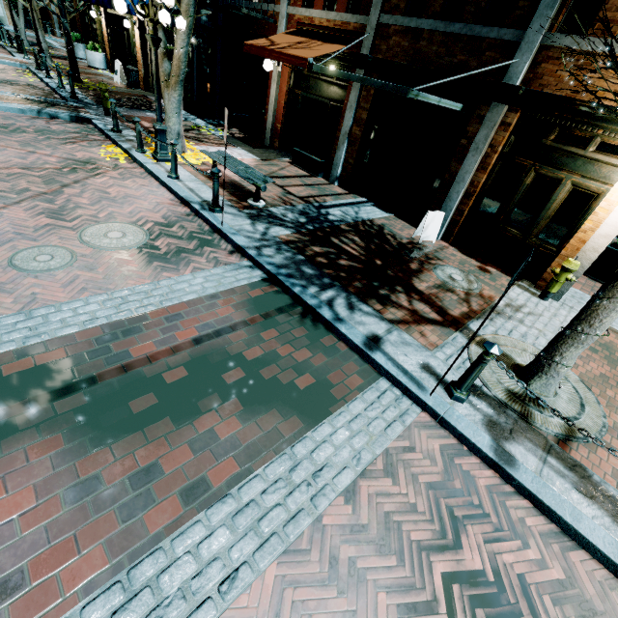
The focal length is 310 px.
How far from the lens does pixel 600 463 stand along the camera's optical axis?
3.56 meters

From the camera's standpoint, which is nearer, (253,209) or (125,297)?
(125,297)

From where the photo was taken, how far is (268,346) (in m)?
4.04

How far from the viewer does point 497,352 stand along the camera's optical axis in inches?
131

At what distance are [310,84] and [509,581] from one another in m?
13.1

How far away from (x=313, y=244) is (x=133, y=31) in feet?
60.0

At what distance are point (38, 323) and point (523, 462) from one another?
562 cm

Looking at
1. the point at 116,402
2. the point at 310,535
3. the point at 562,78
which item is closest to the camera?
the point at 310,535

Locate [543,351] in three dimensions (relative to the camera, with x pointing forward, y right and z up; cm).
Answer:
(414, 314, -56)

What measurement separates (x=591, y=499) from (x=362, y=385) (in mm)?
2513

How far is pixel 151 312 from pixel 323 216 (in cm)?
498

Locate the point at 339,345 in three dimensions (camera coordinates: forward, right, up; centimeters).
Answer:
(434, 43, -51)

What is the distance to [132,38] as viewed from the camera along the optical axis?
16.1 meters

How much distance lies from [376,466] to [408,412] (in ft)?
2.88

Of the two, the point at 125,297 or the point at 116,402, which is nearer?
the point at 116,402

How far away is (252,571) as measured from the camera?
2246mm

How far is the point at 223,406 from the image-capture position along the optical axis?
323 cm

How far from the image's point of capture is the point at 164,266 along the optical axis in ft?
16.1

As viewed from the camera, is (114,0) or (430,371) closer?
(430,371)

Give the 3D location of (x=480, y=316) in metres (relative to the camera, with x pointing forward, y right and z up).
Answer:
(5.54, 3.07, -0.13)

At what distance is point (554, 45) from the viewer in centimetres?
575

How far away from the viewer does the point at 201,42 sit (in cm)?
1252

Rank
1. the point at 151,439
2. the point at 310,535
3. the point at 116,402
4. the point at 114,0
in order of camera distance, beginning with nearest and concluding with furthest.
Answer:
the point at 310,535
the point at 151,439
the point at 116,402
the point at 114,0
